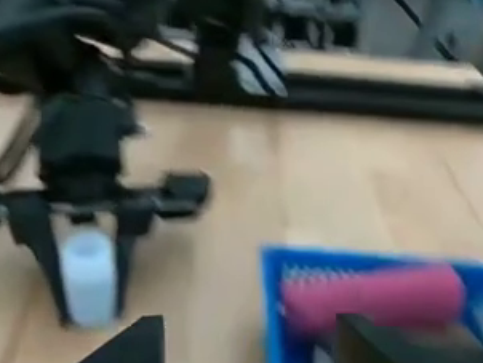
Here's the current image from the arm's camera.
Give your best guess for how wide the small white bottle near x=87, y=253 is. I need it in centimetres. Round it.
3 cm.
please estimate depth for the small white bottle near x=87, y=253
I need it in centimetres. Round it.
33 cm.
